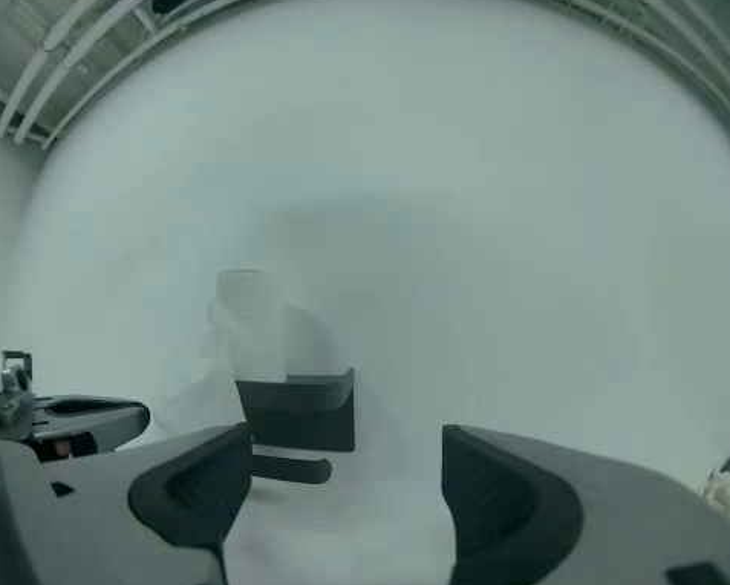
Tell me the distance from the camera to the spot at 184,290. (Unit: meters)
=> approx. 0.281 m
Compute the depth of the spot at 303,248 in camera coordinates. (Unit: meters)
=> approx. 0.278 m
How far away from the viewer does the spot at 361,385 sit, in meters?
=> approx. 0.245 m
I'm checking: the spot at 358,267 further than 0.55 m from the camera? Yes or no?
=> no
